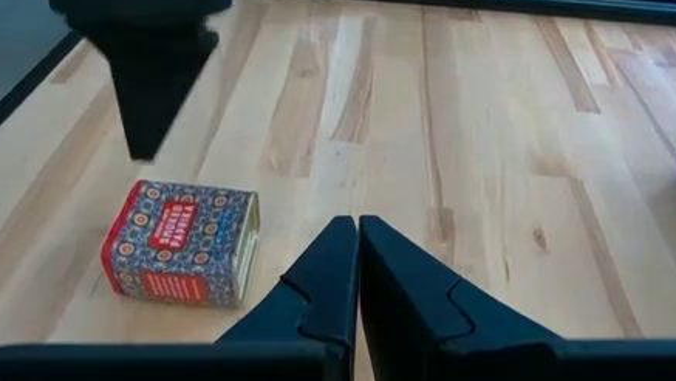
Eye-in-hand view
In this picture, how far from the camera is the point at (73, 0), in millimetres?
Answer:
161 mm
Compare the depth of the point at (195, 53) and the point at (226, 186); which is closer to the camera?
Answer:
The point at (195, 53)
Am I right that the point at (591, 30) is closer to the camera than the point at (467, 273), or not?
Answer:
No
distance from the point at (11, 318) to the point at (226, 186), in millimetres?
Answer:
162 mm
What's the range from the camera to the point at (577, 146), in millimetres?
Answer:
446 mm
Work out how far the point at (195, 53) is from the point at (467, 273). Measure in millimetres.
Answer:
232 mm
